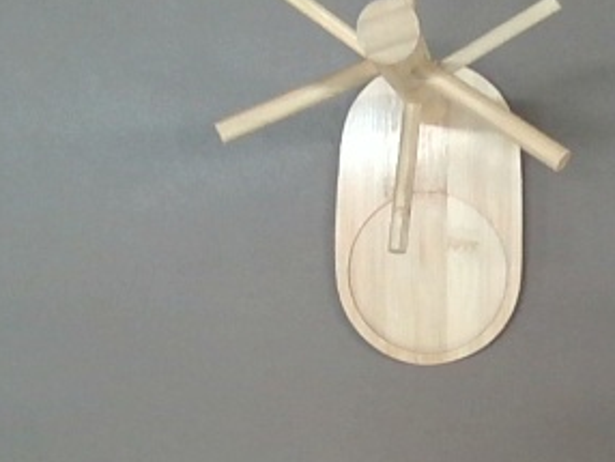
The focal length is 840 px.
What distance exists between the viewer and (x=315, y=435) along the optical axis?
64.5 centimetres

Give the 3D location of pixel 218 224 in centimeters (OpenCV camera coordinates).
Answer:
(-6.5, -0.3, 65.4)

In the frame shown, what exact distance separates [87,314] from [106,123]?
14.7cm

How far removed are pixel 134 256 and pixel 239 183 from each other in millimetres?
100

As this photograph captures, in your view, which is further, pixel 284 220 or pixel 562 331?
pixel 284 220

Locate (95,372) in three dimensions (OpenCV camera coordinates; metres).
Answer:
(-0.165, 0.114, 0.679)

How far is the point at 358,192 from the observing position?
62.1 centimetres

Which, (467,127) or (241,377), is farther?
(241,377)

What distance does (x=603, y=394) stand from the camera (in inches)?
23.58

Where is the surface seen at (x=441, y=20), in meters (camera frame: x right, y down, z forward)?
(0.098, -0.150, 0.615)

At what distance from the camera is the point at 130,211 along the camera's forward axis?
26.26 inches

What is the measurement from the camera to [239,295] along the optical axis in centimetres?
65.3

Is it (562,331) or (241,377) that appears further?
(241,377)

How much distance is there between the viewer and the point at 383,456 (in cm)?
63.5

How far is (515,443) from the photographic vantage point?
24.18 inches

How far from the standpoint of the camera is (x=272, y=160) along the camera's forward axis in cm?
64.4

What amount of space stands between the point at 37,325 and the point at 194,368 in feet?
0.42

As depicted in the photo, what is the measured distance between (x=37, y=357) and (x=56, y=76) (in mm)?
217

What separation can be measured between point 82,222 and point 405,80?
371 mm

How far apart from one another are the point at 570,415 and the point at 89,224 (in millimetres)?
397

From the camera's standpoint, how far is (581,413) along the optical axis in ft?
1.98
